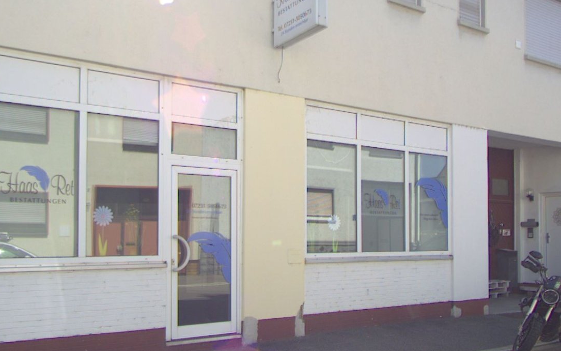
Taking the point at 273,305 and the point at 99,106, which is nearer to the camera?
the point at 99,106

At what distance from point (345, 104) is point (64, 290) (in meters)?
4.84

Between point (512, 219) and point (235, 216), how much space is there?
30.8ft

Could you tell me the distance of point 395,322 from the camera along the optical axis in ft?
27.1

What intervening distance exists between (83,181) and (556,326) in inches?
247

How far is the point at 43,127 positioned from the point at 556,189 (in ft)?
39.1

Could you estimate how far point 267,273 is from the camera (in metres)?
6.92

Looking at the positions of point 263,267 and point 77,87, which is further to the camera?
point 263,267

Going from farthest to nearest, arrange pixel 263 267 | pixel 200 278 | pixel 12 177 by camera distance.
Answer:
pixel 200 278, pixel 263 267, pixel 12 177

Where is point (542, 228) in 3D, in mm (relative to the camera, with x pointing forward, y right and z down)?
(13226, 6405, 1278)

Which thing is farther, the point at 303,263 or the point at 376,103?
the point at 376,103

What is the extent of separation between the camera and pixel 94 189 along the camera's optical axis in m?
12.0

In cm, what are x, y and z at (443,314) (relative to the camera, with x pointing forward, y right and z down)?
(909, 284, 234)

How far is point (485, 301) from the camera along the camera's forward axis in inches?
436

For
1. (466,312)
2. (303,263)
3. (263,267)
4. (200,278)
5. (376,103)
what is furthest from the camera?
(200,278)

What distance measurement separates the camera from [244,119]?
273 inches

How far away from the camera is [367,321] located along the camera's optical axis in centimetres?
801

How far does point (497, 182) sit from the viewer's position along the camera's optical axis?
536 inches

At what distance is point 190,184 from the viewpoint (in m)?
12.1

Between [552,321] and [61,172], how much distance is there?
6407 mm

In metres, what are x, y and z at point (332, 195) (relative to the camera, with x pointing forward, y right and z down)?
(10.67, 1.05, 0.40)

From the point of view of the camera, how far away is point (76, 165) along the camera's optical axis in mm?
5592

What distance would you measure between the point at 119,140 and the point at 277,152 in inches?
87.4
